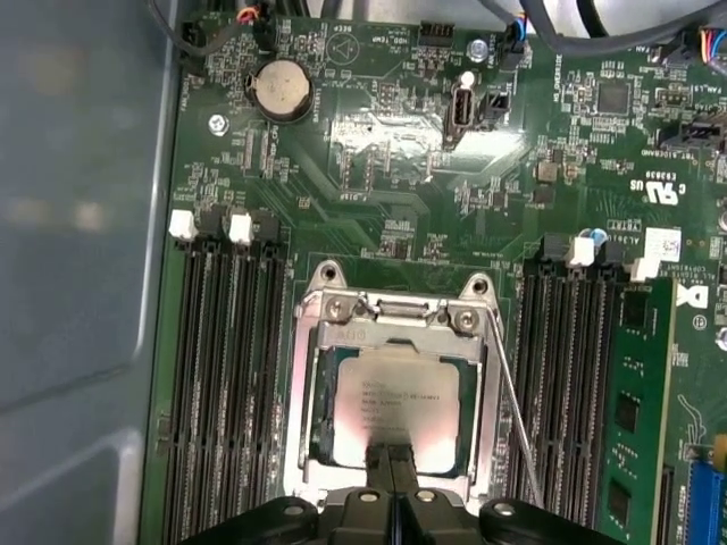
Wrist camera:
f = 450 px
Give the 3D distance separating the thin socket lever seen at (517, 410) and the cpu seen at (400, 397). Answer in a sentence. Going straight from the thin socket lever seen at (517, 410) to the cpu seen at (400, 397) covers 44 millimeters.
Give an estimate of the distance between the point at (75, 277) and the green stick seen at (631, 421). Answer in a sentence. The green stick seen at (631, 421) lies at a distance from the point at (75, 277) of about 175 millimeters.
Find the depth of the green stick seen at (631, 421). Answer in a sentence. The camera is separated from the green stick seen at (631, 421) by 145 millimeters.
Report the point-to-point distance between the point at (285, 407) and the point at (693, 404). Answer in a sentence. The actual distance between the point at (285, 407) and the point at (693, 404) is close to 150 millimeters.
What's the additional depth of the thin socket lever seen at (517, 410) compared with the point at (22, 394)? Answer in a sentence. Relative to the camera, the thin socket lever seen at (517, 410) is deeper than the point at (22, 394) by 55 millimeters.
Range to the cpu seen at (400, 397)? Answer in a sentence. The distance between the lens and the cpu seen at (400, 397) is 157 millimeters.
